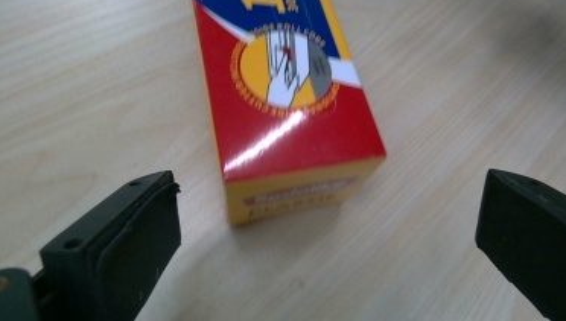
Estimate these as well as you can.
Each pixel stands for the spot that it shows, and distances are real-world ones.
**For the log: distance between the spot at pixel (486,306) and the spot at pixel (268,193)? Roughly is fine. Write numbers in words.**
twelve centimetres

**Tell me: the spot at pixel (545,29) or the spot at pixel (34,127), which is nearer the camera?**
the spot at pixel (34,127)

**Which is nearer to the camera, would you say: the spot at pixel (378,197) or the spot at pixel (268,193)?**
the spot at pixel (268,193)

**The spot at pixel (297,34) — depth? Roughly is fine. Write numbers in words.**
twelve centimetres

